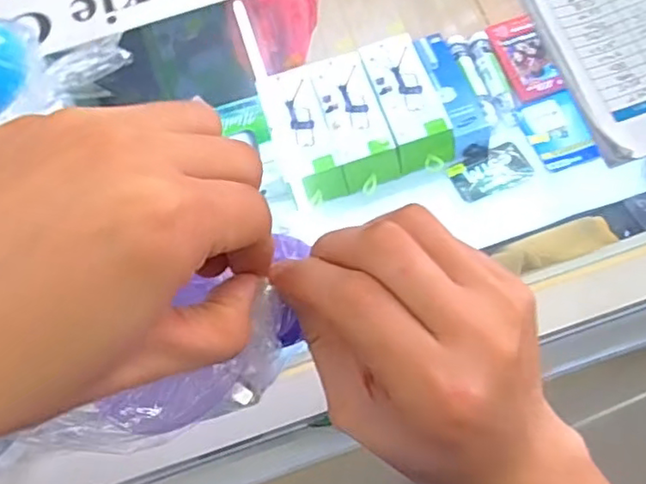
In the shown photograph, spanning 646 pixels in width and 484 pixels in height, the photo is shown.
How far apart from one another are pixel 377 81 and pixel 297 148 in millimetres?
121

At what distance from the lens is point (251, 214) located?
18.5cm

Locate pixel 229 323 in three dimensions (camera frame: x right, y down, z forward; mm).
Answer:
(-29, 26, 203)

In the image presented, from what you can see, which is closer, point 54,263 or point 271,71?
point 54,263

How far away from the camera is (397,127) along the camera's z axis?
64.4cm

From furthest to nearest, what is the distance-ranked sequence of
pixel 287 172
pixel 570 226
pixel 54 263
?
pixel 287 172 → pixel 570 226 → pixel 54 263

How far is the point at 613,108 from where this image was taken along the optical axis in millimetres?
378

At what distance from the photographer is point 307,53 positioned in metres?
0.724

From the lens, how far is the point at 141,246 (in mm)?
152

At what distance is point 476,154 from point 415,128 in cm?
8.2

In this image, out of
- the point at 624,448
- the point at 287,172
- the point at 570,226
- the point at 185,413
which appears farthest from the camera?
the point at 624,448

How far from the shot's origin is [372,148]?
2.097 feet

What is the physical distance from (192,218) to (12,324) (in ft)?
0.155

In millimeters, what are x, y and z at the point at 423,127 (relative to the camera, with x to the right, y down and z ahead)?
(108, -122, 639)

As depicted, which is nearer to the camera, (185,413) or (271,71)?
(185,413)

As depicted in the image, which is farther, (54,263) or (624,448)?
(624,448)

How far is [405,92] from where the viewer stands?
667mm

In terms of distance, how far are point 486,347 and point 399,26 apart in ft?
1.993

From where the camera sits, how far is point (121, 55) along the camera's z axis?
1.238 ft

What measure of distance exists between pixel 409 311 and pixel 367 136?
0.467m

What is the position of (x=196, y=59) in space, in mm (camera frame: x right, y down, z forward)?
(-150, -222, 756)

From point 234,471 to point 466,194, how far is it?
0.586 metres

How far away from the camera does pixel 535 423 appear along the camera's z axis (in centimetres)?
23.9
